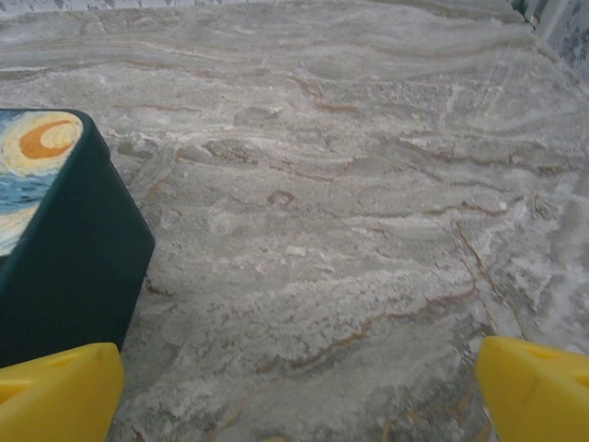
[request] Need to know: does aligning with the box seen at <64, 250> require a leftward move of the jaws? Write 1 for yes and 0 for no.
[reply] 1
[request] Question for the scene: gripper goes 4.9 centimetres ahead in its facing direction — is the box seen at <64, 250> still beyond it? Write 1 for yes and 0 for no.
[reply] 0
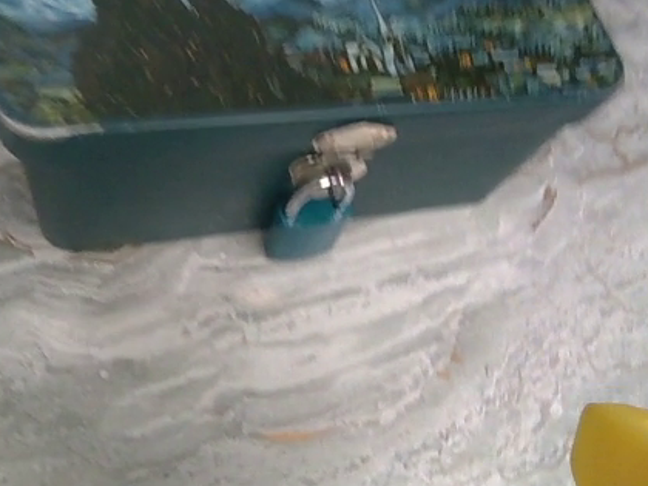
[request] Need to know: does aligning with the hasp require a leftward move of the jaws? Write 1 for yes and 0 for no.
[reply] 0
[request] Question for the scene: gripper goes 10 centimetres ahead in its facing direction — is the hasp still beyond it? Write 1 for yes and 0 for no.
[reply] 0
